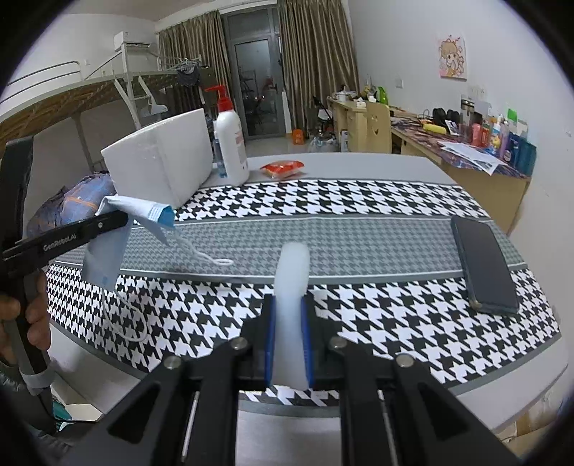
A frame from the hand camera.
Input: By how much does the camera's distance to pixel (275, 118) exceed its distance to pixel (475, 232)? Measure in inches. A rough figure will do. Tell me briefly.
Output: Roughly 128 in farther from the camera.
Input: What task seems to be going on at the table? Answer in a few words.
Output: Handling a white object
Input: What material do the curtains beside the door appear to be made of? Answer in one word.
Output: Fabric
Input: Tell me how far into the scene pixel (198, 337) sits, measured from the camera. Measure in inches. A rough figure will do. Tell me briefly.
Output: The camera is 7 in from pixel (198, 337).
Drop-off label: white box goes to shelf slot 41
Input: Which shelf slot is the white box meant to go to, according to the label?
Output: Shelf slot 41
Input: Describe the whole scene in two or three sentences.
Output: A large table with black-and-white checkered bands and plain grey bands fills most of the view, with a white box, a red-and-white bottle and a flat dark rectangular object on it. Dark gripper fingers reach in from the bottom edge, and a hand holds a black device at the left. Behind the table are curtains, a door and a cluttered wooden desk against a pale wall.
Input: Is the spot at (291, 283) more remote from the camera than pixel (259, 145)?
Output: nope
